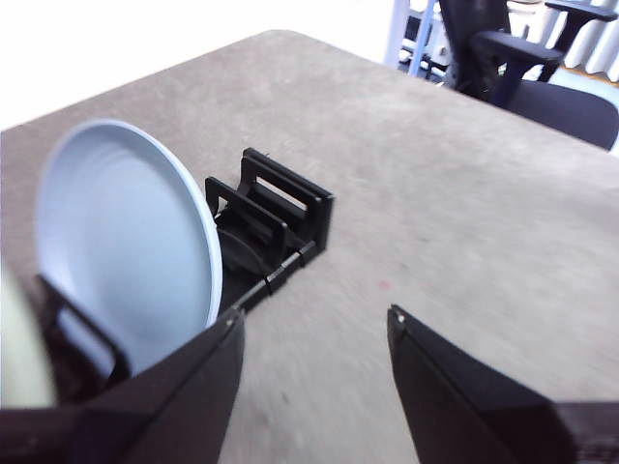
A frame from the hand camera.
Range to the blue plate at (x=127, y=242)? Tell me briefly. 0.345 m.
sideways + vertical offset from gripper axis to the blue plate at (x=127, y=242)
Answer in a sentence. The gripper should go 0.149 m to the left and 0.056 m down.
